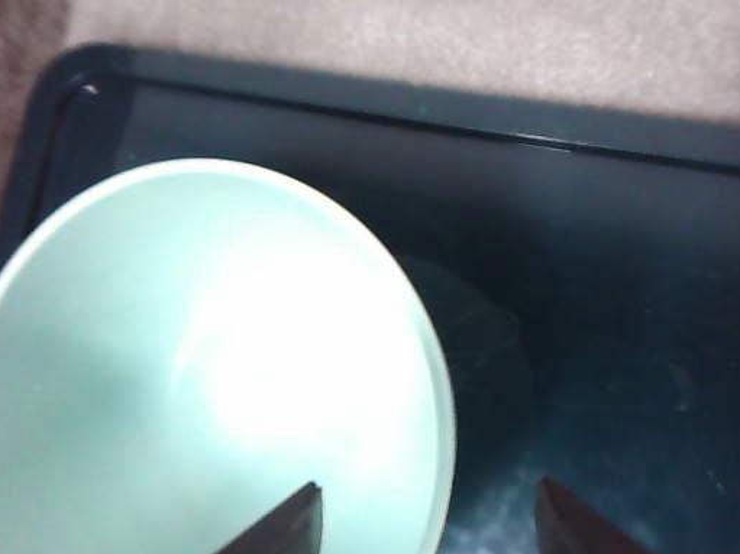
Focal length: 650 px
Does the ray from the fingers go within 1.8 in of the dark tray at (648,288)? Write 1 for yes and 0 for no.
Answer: 0
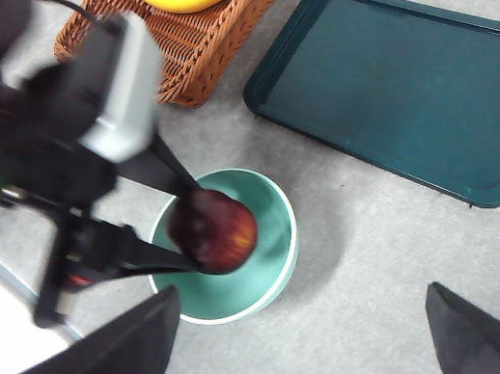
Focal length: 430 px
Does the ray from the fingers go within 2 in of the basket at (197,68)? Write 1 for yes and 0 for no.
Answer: 0
